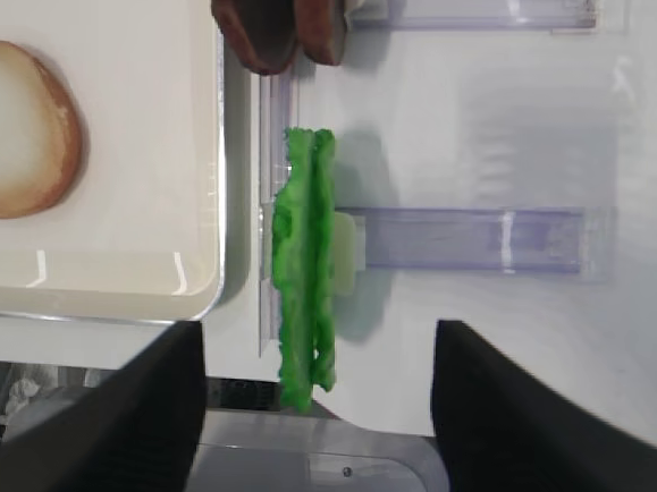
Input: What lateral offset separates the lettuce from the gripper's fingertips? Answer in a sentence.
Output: Measured sideways from the fingers, the position of the lettuce is 0.5 cm to the left.
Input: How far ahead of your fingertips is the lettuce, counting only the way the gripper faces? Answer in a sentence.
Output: The forward distance from the fingertips along the approach axis to the lettuce is 7.5 cm.
